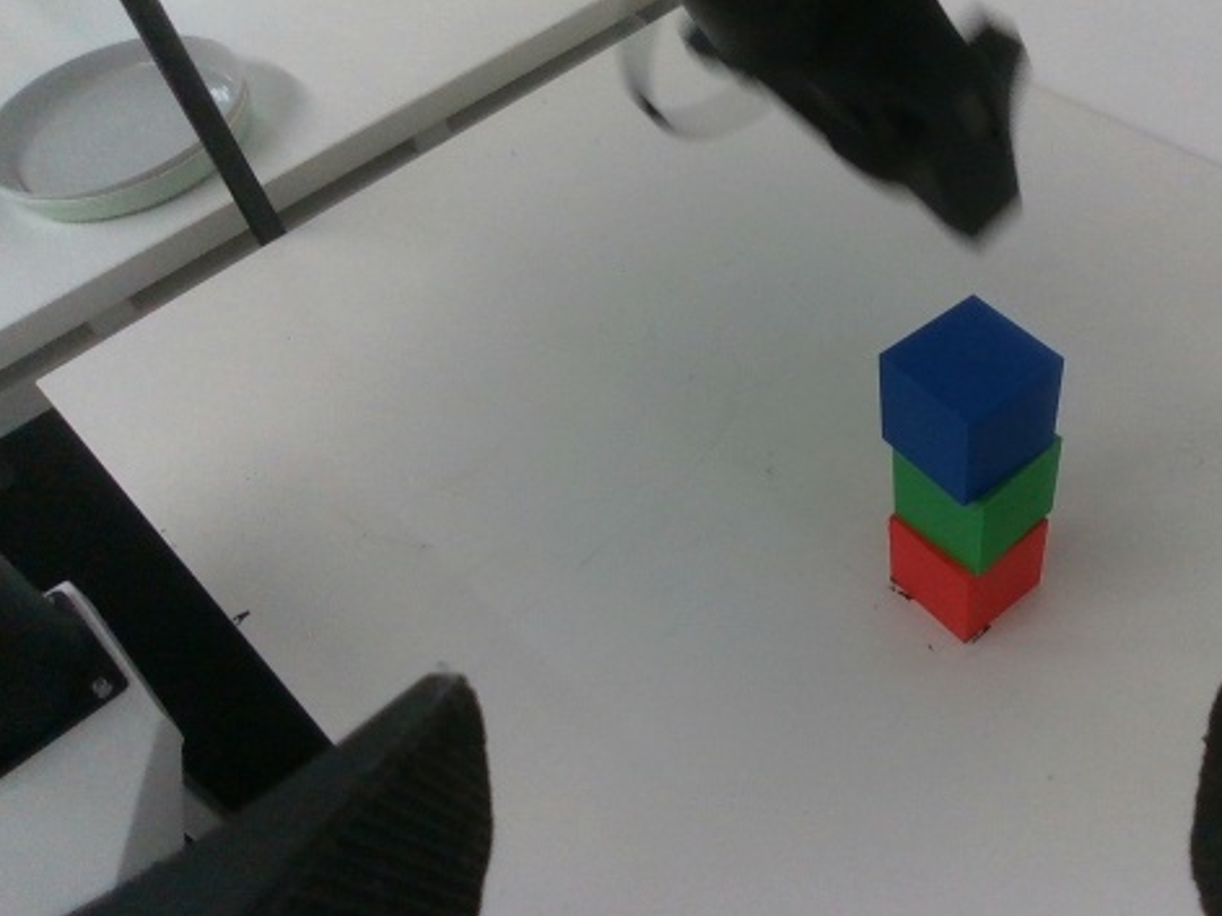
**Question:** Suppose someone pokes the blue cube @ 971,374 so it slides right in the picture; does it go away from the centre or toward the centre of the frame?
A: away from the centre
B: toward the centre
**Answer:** A

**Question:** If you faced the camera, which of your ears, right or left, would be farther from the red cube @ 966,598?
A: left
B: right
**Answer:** B

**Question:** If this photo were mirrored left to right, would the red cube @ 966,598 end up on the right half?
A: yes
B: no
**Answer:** B

